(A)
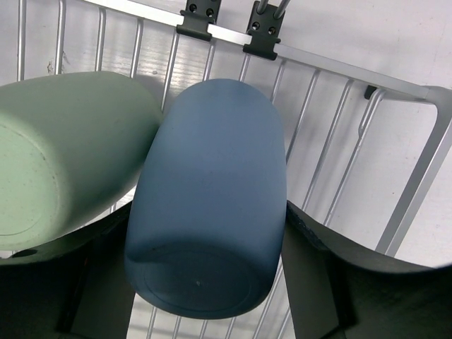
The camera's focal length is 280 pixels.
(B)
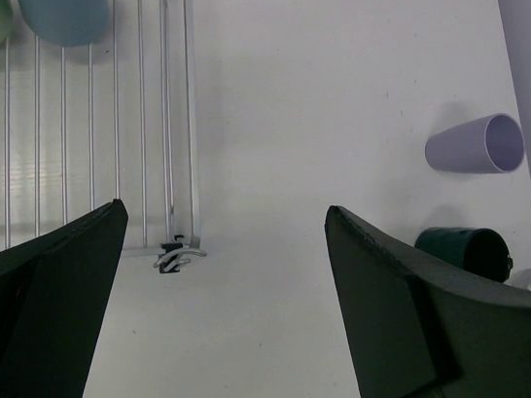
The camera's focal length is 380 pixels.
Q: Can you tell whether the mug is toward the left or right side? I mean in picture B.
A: right
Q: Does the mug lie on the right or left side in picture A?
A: left
